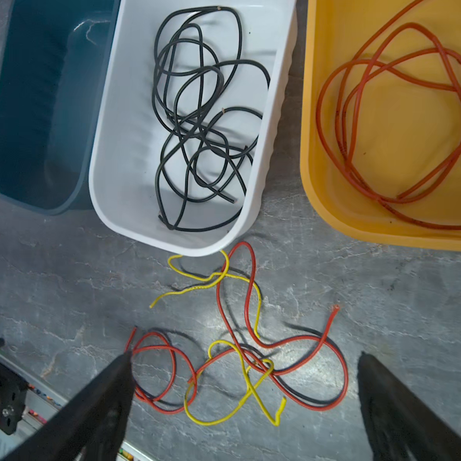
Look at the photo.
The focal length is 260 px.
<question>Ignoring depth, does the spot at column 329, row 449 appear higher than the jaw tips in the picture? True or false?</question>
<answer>False.</answer>
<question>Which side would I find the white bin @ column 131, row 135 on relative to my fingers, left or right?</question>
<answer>Looks like left.</answer>
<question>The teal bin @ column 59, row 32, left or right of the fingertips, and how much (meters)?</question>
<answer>Something like 0.234 meters to the left.</answer>
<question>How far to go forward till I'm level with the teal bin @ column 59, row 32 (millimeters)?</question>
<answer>339 millimeters or so.</answer>
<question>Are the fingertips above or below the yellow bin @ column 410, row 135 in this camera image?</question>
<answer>In the camera image, the fingertips are below the yellow bin @ column 410, row 135.</answer>
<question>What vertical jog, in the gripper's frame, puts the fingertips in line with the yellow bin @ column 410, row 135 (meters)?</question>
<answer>Move 0.052 meters up.</answer>
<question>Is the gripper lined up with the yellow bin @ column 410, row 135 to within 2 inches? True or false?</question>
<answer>False</answer>
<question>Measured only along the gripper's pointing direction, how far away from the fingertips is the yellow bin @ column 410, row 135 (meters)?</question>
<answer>The yellow bin @ column 410, row 135 is 0.154 meters ahead.</answer>
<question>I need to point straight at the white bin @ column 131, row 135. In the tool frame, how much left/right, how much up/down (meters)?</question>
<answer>Move 0.115 meters to the left and 0.042 meters up.</answer>
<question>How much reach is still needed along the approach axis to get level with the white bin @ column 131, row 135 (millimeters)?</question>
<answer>Around 218 millimeters forward.</answer>
